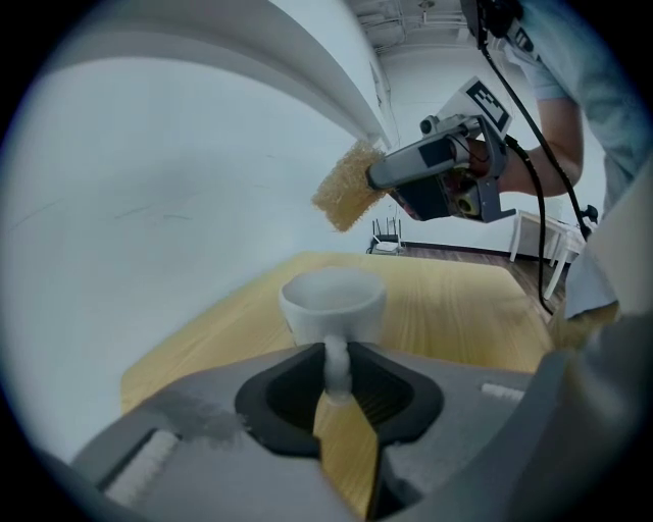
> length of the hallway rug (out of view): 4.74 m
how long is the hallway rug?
4.74 m
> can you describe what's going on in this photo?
a gripper close to the camera is holding a white mug by its handle over a light wooden table. behind it, a person holds another gripper device with a tan, rough-looking sponge in its jaws. the room has white walls, with some furniture in the background.
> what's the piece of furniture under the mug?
a light wooden table
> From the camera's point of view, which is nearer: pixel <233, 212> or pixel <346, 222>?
Pixel <346, 222>.
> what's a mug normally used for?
it's used for drinking things like coffee or tea.
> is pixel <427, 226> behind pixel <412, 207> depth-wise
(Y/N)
Y.
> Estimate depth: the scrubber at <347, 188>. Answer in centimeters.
13.1 cm.
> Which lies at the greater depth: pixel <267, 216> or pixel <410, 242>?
Pixel <410, 242>.
